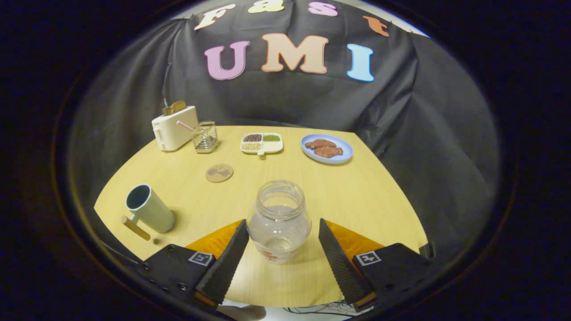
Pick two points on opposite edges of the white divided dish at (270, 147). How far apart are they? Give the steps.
Real size: about 15.2 cm
Edge pixels: (240, 144), (283, 144)
Apparent size = 283 - 240 = 43 px
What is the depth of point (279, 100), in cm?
72.9
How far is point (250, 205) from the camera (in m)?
0.295
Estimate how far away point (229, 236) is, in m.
0.105
